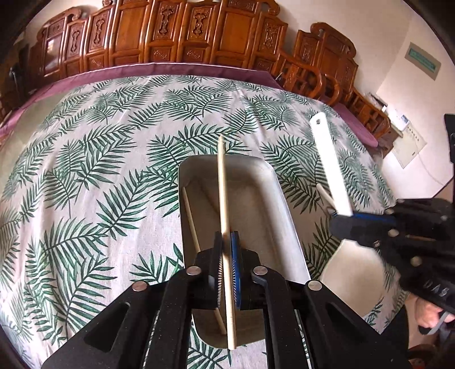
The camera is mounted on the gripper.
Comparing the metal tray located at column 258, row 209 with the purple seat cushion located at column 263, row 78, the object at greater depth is the purple seat cushion.
